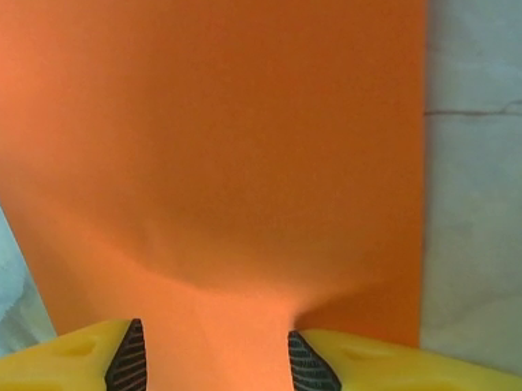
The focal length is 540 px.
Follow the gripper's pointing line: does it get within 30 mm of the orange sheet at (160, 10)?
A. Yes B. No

B. No

